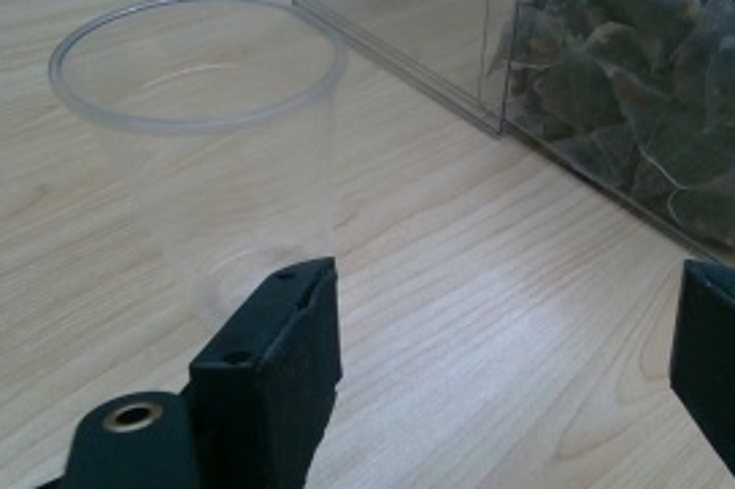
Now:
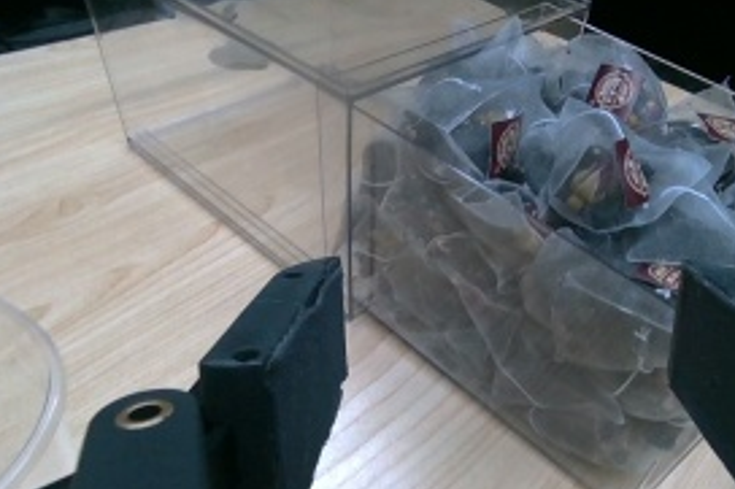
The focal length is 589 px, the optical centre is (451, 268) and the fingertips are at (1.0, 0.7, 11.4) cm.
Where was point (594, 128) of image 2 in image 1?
out of view
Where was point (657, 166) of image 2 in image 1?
out of view
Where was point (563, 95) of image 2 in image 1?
out of view
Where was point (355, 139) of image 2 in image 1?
out of view
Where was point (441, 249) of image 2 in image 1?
[600, 42]
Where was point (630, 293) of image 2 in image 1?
out of view
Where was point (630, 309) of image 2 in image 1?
out of view
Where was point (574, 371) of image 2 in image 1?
[720, 140]
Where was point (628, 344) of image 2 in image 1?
out of view
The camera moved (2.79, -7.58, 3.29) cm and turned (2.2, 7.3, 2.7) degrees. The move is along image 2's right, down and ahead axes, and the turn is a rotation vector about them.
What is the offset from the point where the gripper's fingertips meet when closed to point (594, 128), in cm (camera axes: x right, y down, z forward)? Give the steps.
In image 1: out of view, so can't triangulate
Depth ≈ 17.6 cm
Right of the camera = (x - centre x) × depth / focal length = (594 - 451) × 17.6 / 589 = 4.3 cm
Down from the camera = (y - centre y) × depth / focal length = (128 - 268) × 17.6 / 589 = -4.2 cm
Offset = (right, down, depth) - fingertips = (4.3, -4.2, 17.6) - (1.0, 0.7, 11.4) = (3.3, -4.9, 6.2) cm
If I closed now, would that point be between the fingertips? no
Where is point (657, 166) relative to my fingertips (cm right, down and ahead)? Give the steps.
In image 1: out of view, so can't triangulate
Depth ≈ 18.7 cm
Right of the camera = (x - centre x) × depth / focal length = (657 - 451) × 18.7 / 589 = 6.5 cm
Down from the camera = (y - centre y) × depth / focal length = (166 - 268) × 18.7 / 589 = -3.2 cm
Offset = (right, down, depth) - fingertips = (6.5, -3.2, 18.7) - (1.0, 0.7, 11.4) = (5.5, -3.9, 7.3) cm
If I closed now, would that point be between the fingertips? no
